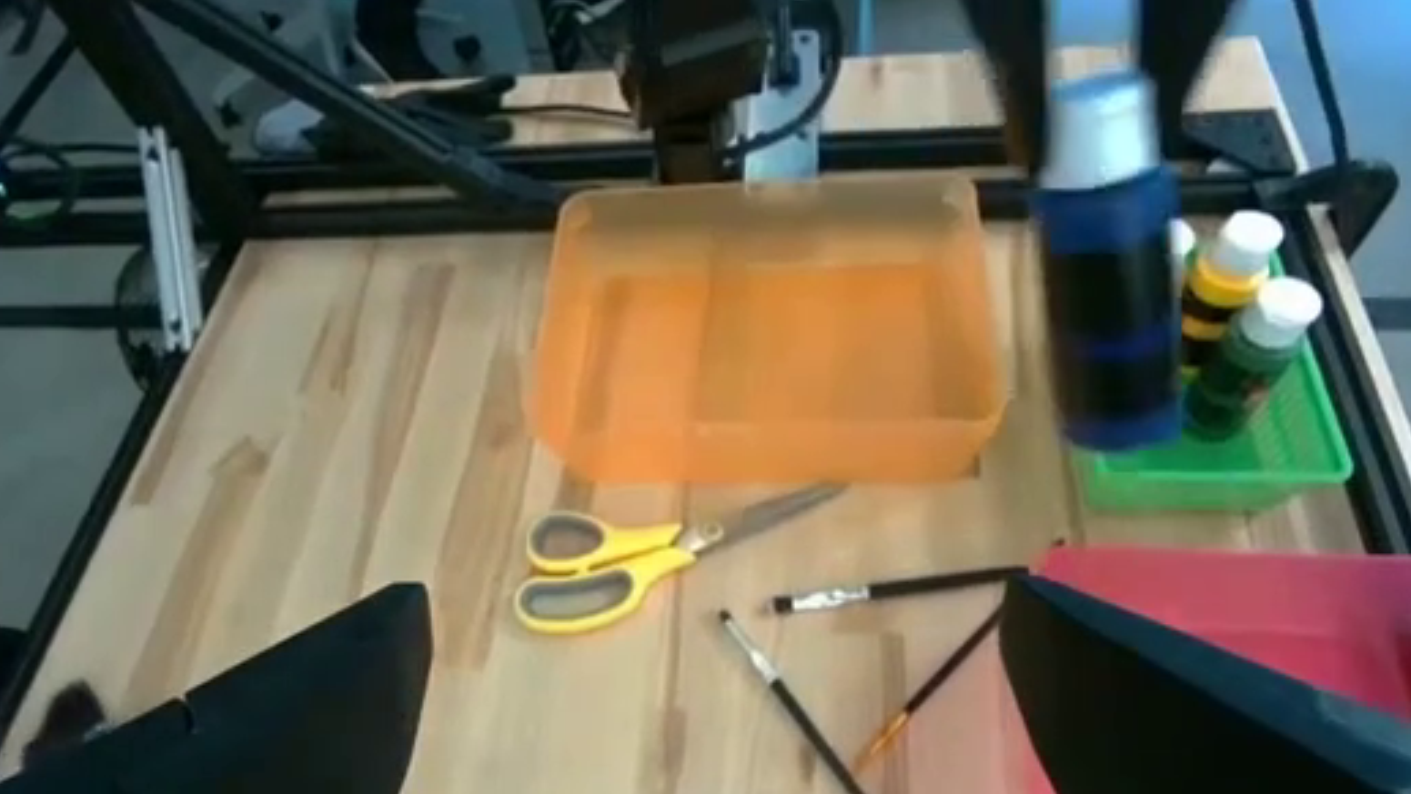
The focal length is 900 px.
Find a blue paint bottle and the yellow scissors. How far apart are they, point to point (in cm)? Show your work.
Blue paint bottle: at (1103, 186), depth ≈ 22.0 cm
Yellow scissors: at (599, 563), depth ≈ 49.8 cm
Difference in the image plane ≈ 18.6 cm
Depth difference = 49.8 − 22.0 = 27.8 cm
Total distance = √(difference in the image plane² + depth difference²) = √(18.6² + 27.8²) = 33.4 cm
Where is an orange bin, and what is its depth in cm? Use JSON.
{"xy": [771, 342], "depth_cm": 57.1}
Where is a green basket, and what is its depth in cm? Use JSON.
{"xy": [1286, 457], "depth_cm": 45.2}
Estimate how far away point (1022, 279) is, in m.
0.570
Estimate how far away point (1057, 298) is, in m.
0.240
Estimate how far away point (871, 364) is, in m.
0.550
